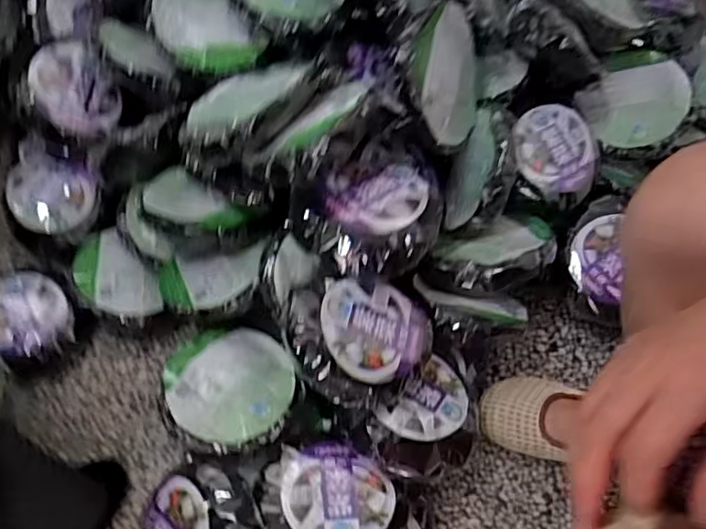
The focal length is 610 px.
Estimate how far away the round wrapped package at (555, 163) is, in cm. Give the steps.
Endpoints: (560, 104), (560, 210)
Actual span: about 14.3 cm
Apparent span = 210 - 104 = 106 px
Depth = focal length * actual span / apparent span = 610 * 14.3 / 106 = 82.3 cm
